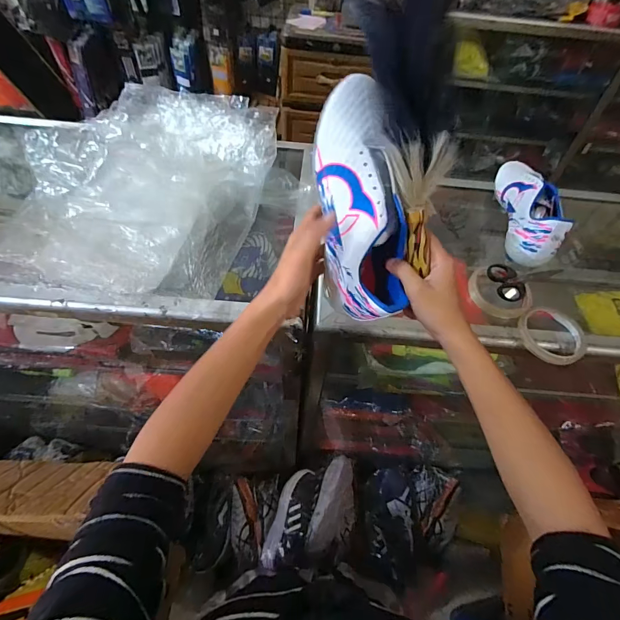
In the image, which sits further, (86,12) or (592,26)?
(86,12)

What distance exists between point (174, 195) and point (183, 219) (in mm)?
56

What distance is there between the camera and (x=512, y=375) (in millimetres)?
981

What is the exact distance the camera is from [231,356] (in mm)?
354

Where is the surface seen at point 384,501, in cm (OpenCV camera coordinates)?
(23.9, 60.8, 112.7)

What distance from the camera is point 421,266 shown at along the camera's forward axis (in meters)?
0.373

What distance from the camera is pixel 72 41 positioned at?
1591 mm

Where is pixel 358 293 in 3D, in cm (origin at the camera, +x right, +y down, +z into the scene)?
(5.0, -1.7, 36.5)

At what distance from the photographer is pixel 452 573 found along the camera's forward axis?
113.4cm

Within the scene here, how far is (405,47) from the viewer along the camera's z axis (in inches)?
12.22

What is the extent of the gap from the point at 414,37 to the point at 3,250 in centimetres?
56.1

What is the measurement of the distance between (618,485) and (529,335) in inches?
35.28

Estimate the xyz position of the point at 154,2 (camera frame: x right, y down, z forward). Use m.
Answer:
(-0.661, -1.310, 1.528)

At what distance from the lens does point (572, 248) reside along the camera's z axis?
198.5cm

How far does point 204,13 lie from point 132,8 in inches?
12.31

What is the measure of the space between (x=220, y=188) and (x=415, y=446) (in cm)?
104.2

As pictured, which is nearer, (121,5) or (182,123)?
(182,123)

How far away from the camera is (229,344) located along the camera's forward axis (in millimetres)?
352

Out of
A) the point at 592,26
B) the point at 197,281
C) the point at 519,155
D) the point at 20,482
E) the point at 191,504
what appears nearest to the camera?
the point at 197,281

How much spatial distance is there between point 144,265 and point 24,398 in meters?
0.845

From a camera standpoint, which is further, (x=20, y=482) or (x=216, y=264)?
(x=20, y=482)

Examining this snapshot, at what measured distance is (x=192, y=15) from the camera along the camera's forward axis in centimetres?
157.1

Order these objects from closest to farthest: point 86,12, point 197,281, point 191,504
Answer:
point 197,281, point 191,504, point 86,12
